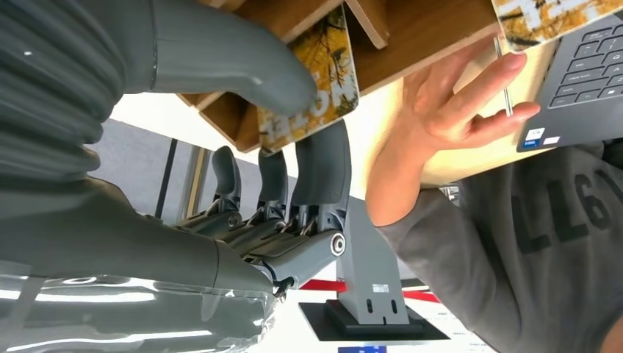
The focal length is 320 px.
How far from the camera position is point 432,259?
1.562 feet

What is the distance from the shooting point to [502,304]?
18.72 inches

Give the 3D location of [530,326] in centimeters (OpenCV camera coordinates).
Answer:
(32.8, 21.7, 46.5)

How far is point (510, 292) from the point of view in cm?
48.5

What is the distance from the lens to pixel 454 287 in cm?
47.4

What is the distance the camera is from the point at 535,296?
477 mm

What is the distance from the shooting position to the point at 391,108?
0.338 meters

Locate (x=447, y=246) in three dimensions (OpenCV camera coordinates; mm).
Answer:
(206, 99, 475)

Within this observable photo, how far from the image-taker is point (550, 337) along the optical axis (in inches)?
18.05

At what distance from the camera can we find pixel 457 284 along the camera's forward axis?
472 mm
